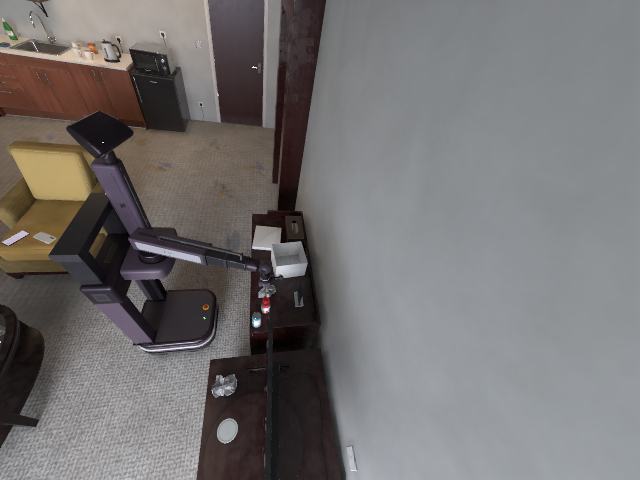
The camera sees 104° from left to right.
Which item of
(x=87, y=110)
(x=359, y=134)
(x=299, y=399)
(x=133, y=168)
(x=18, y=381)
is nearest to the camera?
(x=359, y=134)

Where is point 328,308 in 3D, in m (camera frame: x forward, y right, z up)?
(1.503, 0.052, -0.416)

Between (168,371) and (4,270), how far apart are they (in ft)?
5.550

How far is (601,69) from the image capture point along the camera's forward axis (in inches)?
12.23

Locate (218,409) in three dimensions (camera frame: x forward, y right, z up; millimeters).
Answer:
(1266, -519, -866)

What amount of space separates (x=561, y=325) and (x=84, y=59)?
537.1 cm

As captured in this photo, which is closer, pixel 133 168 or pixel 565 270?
pixel 565 270

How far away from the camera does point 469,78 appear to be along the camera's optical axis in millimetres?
505

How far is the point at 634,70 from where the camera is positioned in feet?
0.930

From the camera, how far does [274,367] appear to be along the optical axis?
111.0 centimetres

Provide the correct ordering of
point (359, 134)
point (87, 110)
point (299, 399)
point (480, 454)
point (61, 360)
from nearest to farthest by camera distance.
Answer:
point (480, 454), point (359, 134), point (299, 399), point (61, 360), point (87, 110)

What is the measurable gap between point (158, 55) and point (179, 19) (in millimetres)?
669

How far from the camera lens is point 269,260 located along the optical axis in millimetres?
1885

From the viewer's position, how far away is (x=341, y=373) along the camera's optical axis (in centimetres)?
126.8

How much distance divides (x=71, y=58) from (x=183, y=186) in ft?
7.403

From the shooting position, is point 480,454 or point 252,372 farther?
point 252,372

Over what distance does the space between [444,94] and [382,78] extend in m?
0.369

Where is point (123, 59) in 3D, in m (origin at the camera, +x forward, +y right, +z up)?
(3.649, -2.895, 2.659)

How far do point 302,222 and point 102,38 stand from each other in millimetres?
4410

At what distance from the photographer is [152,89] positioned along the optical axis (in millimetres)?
3714

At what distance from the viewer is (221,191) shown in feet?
11.497

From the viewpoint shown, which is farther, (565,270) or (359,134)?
(359,134)

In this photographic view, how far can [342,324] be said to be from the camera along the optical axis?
1255mm
